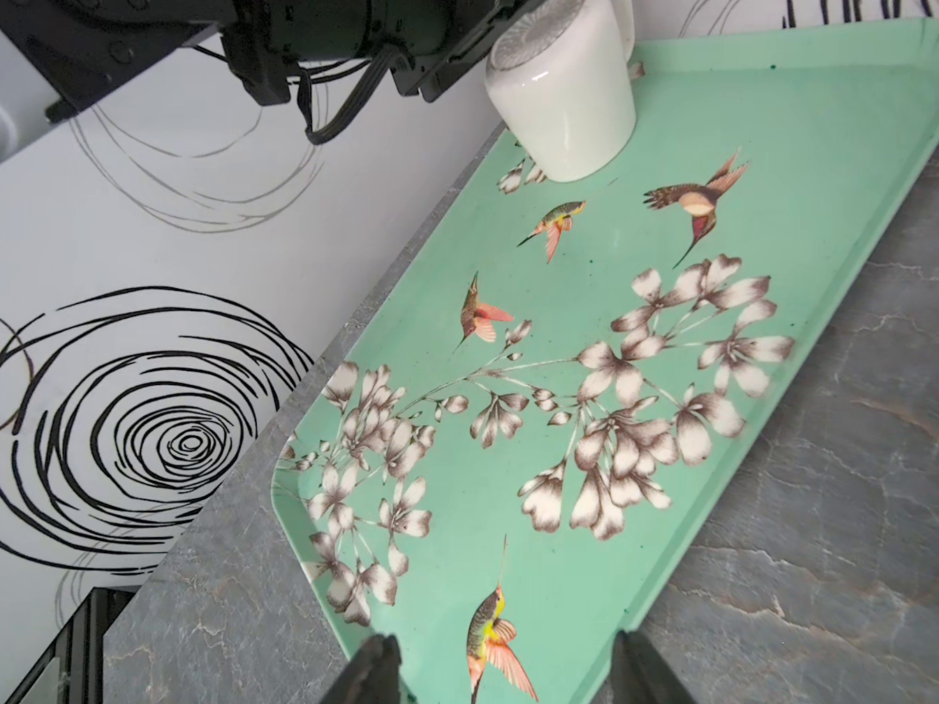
> If I pad the canvas so the handle ends up centred, which side needs the extra padding, left or right?
A. right
B. left
A. right
> If the gripper and the handle were listed in the camera's left-to-right order, would the handle come first?
A. no
B. yes
A. no
